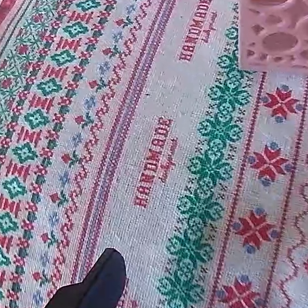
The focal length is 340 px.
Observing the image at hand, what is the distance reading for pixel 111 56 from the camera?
0.546 ft

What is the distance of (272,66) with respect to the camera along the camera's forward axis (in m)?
0.139

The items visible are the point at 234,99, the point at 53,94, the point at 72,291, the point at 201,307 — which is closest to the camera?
the point at 72,291

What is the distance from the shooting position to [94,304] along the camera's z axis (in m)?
0.094

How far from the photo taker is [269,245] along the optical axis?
0.125 meters

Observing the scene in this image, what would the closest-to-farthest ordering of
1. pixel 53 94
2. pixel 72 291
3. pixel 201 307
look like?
1. pixel 72 291
2. pixel 201 307
3. pixel 53 94

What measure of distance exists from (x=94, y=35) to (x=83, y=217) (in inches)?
3.76

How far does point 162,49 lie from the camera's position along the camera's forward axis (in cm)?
16.1

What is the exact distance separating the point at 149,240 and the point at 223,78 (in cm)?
7.9

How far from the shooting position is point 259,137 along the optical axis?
138 mm

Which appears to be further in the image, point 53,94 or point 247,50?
point 53,94

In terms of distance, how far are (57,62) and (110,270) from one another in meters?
0.116

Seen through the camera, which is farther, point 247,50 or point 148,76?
point 148,76

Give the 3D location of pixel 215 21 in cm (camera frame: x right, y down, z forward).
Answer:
(2.9, -6.8, 16.0)

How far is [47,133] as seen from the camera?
6.39 inches

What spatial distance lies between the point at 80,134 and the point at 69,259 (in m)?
0.058

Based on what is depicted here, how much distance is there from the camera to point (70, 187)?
5.98 inches

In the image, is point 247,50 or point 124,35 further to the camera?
point 124,35

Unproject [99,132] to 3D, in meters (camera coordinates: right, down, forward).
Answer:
(-0.026, -0.010, 0.156)

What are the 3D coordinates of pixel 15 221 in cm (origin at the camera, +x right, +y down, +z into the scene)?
(-7.0, 3.2, 15.5)

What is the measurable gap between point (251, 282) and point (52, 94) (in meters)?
0.130

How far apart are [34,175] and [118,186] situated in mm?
45

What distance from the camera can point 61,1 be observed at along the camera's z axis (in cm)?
18.6
